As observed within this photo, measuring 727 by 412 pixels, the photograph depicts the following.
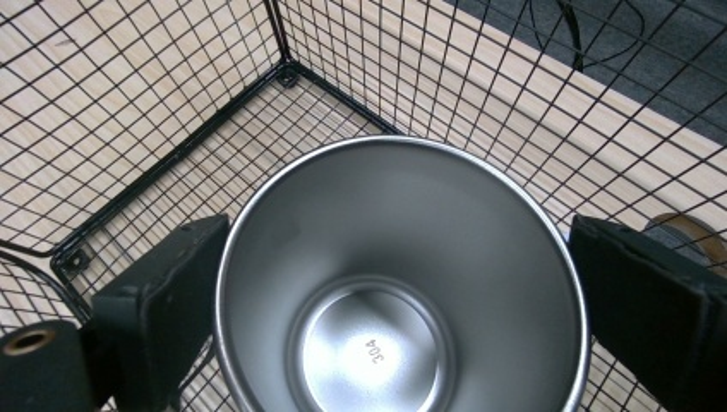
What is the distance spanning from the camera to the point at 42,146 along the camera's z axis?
25.3 cm

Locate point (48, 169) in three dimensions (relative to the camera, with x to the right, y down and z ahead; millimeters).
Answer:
(-209, -24, 246)

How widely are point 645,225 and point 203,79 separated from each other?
31.2 centimetres

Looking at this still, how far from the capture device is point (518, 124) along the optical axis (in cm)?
25.4

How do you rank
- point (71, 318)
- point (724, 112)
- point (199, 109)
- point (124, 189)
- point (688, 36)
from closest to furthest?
point (71, 318) < point (124, 189) < point (199, 109) < point (724, 112) < point (688, 36)

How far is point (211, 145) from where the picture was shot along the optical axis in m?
0.253

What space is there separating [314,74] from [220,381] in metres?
0.205

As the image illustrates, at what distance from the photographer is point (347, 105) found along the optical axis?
0.860 ft

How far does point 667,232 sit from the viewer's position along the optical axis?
225 mm

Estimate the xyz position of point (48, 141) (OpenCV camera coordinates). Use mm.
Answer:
(-216, -44, 254)

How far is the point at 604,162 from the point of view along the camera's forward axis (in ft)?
0.788

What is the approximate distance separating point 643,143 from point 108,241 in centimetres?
34.8

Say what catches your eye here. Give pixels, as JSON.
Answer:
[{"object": "upright steel cup", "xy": [403, 284]}]

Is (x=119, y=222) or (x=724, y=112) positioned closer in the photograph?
(x=119, y=222)

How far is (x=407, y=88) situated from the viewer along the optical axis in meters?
0.268

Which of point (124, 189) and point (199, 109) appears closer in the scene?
point (124, 189)

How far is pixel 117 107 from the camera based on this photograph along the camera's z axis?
264 mm
